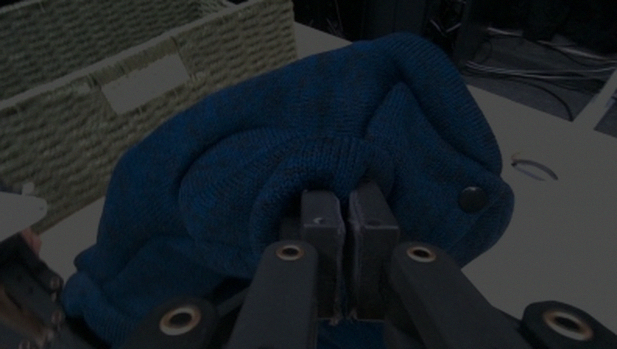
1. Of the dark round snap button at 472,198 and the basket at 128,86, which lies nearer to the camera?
The dark round snap button.
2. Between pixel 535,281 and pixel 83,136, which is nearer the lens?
Pixel 535,281.
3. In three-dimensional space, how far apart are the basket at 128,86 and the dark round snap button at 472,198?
31.7 centimetres.
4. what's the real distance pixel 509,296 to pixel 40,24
61.6 centimetres.
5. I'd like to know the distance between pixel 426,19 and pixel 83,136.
133.0 centimetres.
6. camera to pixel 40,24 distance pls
44.5 centimetres.
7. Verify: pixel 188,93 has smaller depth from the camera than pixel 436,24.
Yes.
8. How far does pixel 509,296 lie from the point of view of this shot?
24.2 centimetres.
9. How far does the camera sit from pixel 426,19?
131.2 centimetres.
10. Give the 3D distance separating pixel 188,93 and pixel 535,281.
35.6 centimetres.
